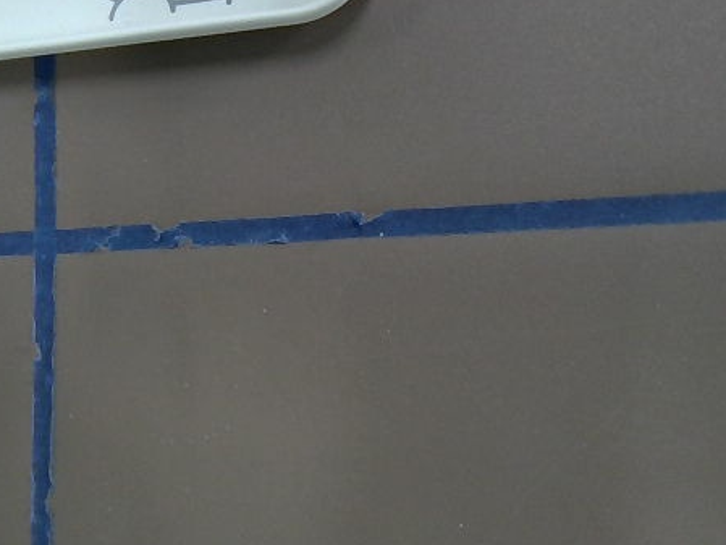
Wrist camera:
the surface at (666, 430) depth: 0.251 m.
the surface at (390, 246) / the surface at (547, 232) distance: 0.055 m.
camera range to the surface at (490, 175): 0.268 m.
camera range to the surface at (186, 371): 0.283 m.
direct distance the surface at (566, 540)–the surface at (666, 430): 0.049 m.
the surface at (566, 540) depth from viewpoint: 0.254 m.
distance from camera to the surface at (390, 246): 0.273 m.
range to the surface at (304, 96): 0.283 m.
